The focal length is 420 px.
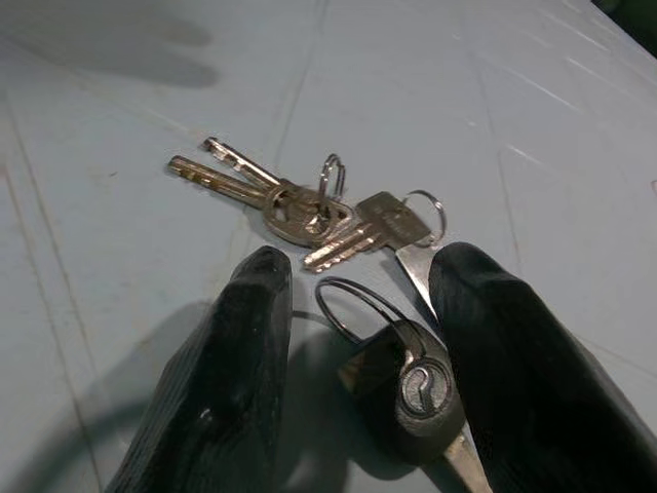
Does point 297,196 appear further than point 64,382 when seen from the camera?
Yes

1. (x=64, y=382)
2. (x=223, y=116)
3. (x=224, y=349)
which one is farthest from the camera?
(x=223, y=116)

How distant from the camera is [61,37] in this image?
14.8cm

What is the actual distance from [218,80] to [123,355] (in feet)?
0.369

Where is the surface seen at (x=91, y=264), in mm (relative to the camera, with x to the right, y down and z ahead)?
(-61, 6, 107)

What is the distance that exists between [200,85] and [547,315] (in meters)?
0.144

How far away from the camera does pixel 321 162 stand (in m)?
0.160

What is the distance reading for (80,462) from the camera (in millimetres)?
83

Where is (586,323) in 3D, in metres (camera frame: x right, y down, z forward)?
(0.102, 0.032, 0.163)

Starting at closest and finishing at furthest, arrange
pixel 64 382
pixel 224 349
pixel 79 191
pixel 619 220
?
pixel 224 349, pixel 64 382, pixel 79 191, pixel 619 220

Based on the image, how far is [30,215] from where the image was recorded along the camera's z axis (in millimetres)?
109

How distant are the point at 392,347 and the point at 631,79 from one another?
0.449 metres

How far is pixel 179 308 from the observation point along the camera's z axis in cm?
11.0

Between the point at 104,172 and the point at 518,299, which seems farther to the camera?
the point at 104,172

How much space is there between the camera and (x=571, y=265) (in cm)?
18.1

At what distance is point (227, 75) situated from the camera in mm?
168

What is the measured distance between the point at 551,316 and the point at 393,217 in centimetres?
9.2

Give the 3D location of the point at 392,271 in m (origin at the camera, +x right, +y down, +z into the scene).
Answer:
(0.023, 0.010, 0.146)

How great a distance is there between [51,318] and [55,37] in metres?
0.108

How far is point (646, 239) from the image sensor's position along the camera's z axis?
0.712ft

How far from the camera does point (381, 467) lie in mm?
104

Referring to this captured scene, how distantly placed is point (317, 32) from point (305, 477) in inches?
7.72

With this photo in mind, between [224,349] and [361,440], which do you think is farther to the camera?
[361,440]
